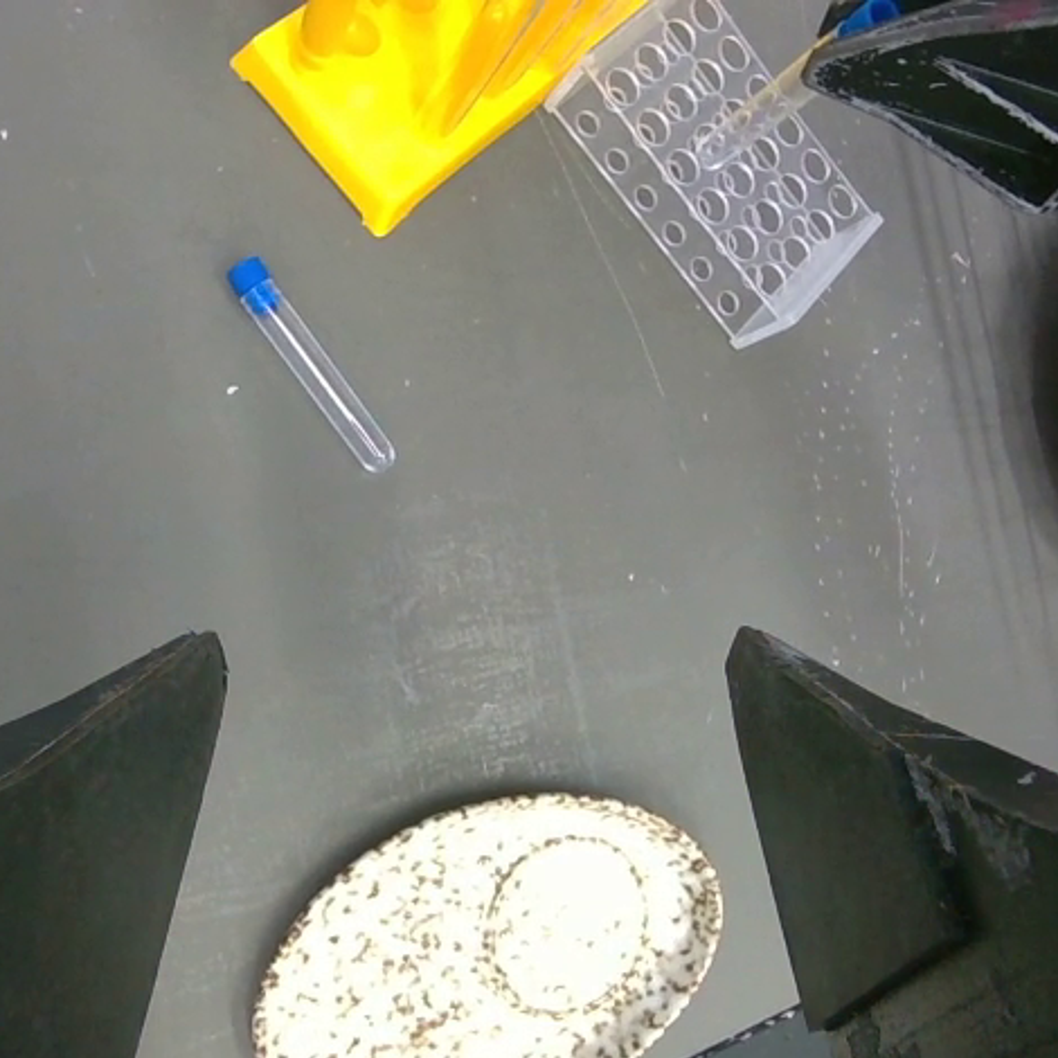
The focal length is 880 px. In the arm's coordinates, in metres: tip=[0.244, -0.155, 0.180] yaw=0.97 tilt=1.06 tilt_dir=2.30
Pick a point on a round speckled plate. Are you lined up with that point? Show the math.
Round speckled plate: at (516, 939)
Going straight down, the gripper lands at: (290, 662)
Gap right in the image ≈ 0.084 m
Gap up in the image ≈ -0.100 m
Image right, in the arm's axes = (cos(yaw), sin(yaw)) = (cos(0.97), sin(0.97)) = (0.565, 0.825)
Image up, in the arm's axes = (-sin(yaw), cos(yaw)) = (-0.825, 0.565)
Move = gap right · image right + gap up · image up = 0.084 · (0.565, 0.825) + (-0.100) · (-0.825, 0.565) = (0.130, 0.013) m
Goal = tip + move = (0.244, -0.155) + (0.130, 0.013) = (0.374, -0.142) m
Length of the move = √(0.130² + 0.013²) = 0.131 m
Lined up (within 0.02 m)? 0.131 ≥ 0.02, so no
